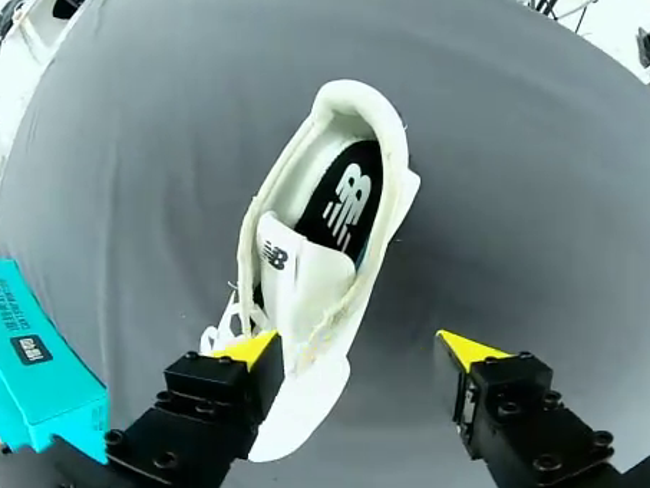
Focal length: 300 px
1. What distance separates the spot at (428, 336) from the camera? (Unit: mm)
230 mm
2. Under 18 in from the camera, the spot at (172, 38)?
Yes
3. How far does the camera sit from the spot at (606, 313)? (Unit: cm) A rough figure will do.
20 cm
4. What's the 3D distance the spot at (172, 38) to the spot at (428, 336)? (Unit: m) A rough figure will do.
0.46 m
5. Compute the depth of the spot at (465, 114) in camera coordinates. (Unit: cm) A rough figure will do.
24 cm
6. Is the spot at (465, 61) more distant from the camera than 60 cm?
No
